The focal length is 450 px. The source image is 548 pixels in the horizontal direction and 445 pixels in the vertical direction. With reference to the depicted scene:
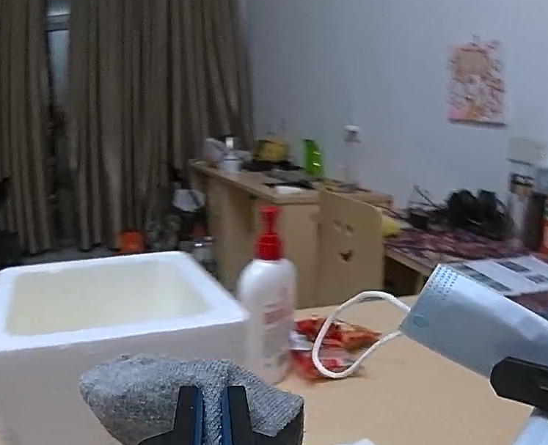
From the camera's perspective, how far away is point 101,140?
10.995 feet

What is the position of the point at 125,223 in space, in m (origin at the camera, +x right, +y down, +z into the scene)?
(-1.197, -0.002, 3.542)

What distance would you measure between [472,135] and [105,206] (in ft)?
9.331

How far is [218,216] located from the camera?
2.788 meters

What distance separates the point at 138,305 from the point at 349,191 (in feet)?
5.707

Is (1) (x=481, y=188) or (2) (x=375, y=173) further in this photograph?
(2) (x=375, y=173)

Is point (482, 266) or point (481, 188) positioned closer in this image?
point (482, 266)

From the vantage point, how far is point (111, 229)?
348.9 cm

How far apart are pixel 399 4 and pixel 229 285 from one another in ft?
6.110

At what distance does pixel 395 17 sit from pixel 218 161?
5.042 ft

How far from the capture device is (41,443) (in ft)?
0.767

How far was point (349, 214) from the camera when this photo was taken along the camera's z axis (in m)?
1.215

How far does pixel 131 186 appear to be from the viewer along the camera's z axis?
352.8cm

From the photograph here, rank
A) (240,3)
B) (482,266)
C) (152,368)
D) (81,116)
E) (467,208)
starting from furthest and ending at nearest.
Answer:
(240,3) → (81,116) → (467,208) → (482,266) → (152,368)

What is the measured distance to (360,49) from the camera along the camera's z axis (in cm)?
215.8

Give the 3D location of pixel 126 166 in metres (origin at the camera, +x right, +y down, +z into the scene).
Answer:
(-1.165, -0.471, 3.478)

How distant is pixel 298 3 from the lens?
275.6 centimetres

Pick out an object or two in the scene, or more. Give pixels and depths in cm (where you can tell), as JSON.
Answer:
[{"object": "grey sock", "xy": [132, 396], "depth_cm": 11.6}, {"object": "open white foam box", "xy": [103, 314]}]
